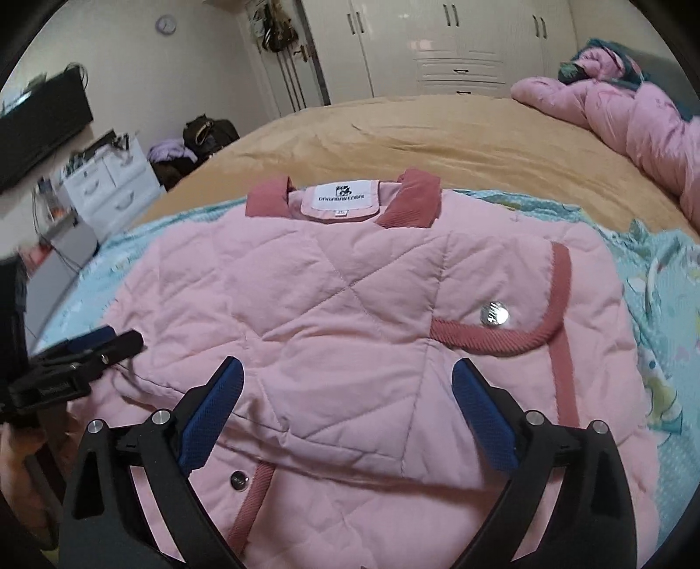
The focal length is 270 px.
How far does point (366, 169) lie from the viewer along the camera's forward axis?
422 mm

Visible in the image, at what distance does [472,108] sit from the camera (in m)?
0.765

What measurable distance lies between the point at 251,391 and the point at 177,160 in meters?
1.739

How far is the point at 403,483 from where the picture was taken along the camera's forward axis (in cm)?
10.7

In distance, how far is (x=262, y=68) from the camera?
86.62 inches

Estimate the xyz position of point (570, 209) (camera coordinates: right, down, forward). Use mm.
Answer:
(280, -98, 240)

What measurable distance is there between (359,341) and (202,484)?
0.465 ft

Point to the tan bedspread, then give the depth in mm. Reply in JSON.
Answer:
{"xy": [438, 136], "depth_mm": 517}

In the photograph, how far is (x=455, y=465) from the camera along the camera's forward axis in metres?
0.082

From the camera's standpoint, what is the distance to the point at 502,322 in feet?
0.377

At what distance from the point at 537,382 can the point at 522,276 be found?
57 millimetres

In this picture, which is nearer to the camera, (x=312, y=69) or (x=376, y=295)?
(x=376, y=295)

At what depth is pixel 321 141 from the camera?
0.632 m

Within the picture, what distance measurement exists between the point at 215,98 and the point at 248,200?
2.562 m

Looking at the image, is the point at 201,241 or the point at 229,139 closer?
the point at 201,241

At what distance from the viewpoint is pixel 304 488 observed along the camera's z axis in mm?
115

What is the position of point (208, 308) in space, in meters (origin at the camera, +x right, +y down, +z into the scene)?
(-0.091, 0.014, 0.158)

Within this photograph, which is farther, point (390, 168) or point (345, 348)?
point (390, 168)
